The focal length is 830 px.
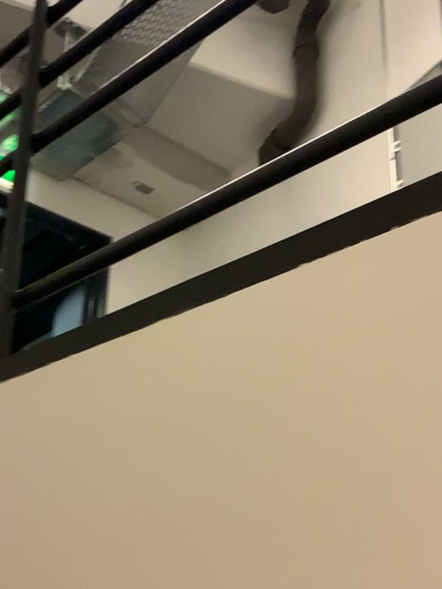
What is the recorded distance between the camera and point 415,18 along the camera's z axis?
4319 mm

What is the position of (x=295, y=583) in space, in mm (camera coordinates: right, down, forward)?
(78, 304, 862)

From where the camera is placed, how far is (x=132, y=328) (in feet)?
4.01

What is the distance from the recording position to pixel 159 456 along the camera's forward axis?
1.08 metres

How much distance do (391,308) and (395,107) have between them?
0.26m

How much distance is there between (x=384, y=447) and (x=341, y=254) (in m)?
0.25

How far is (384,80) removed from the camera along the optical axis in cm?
448

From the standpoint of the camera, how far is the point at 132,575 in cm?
102

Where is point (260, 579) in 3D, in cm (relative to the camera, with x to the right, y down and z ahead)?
(4, 31, 89)

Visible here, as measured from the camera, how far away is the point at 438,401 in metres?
0.83

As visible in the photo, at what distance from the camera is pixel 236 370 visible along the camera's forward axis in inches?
41.1

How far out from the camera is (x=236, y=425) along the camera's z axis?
1008mm

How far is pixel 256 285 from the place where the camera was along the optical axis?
3.56 ft

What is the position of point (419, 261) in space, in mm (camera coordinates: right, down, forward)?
(214, -35, 914)
